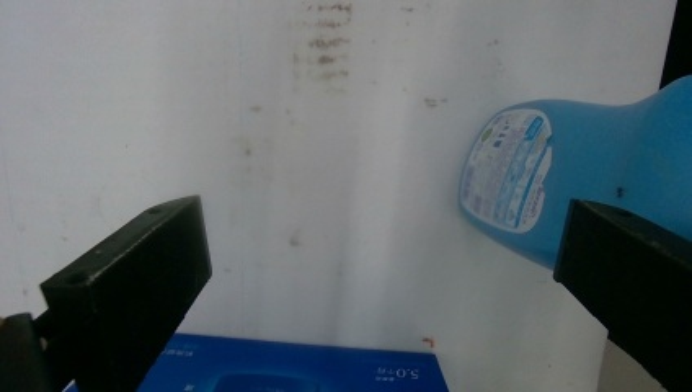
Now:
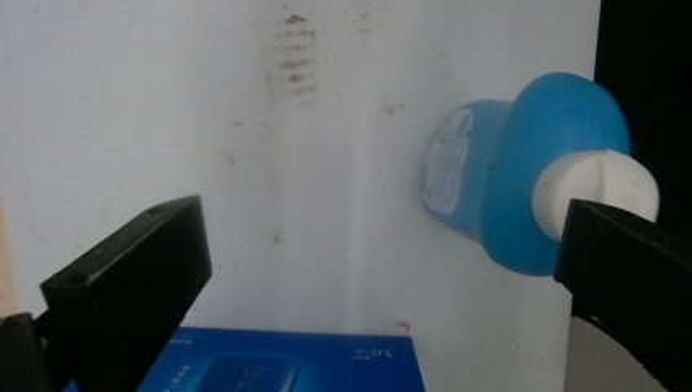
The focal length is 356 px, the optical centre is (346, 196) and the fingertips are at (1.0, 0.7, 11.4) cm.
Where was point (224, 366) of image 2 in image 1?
[233, 385]
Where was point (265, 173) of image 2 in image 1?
[284, 168]
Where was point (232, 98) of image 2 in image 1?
[251, 79]
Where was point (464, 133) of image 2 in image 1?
[539, 138]
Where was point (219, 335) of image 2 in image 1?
[225, 346]
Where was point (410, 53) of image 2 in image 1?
[459, 39]
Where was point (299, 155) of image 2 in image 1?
[324, 149]
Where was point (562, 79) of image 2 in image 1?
out of view
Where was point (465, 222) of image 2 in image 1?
[547, 248]
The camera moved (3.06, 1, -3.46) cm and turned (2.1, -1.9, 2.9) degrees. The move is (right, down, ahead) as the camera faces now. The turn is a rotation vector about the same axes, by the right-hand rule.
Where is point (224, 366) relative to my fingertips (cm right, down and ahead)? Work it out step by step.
Match in image 1: (233, 385)
Lens distortion: small
Without the rotation = (233, 385) rotated by (-2.1, 1.9, -2.9) degrees = (254, 405)
Shift in y = 405 - 366 = 39 px
Pixels from centre = 405 - 196 = 209 px
Depth = (focal length * move down - pixels from centre * move ahead) / shift = (356 * 1 - 209 * (-3.46)) / 39 = (356 - (-723.14)) / 39 = 1079.14 / 39 = 27.7 cm
Right of the camera ≈ -9.6 cm
Down from the camera ≈ 13.4 cm
Offset = (right, down, depth) - fingertips = (-9.6, 13.4, 27.7) - (1.0, 0.7, 11.4) = (-10.6, 12.7, 16.3) cm
Between the fingers? no
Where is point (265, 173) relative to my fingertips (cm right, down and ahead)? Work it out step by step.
Match in image 1: (284, 168)
Lens distortion: small
Without the rotation = (284, 168) rotated by (-2.1, 1.9, -2.9) degrees = (295, 184)
Shift in x = 295 - 265 = 30 px
Pixels from centre = 295 - 346 = -51 px
Depth = (focal length * move right - pixels from centre * move ahead) / shift = (356 * 3.06 - (-51) * (-3.46)) / 30 = (1089.36 - 176.46) / 30 = 912.9 / 30 = 30.4 cm
Right of the camera = (x - centre x) * depth / focal length = (265 - 346) * 30.4 / 356 = -6.9 cm
Down from the camera = (y - centre y) * depth / focal length = (173 - 196) * 30.4 / 356 = -2.0 cm
Offset = (right, down, depth) - fingertips = (-6.9, -2.0, 30.4) - (1.0, 0.7, 11.4) = (-7.9, -2.7, 19.0) cm
Between the fingers? no
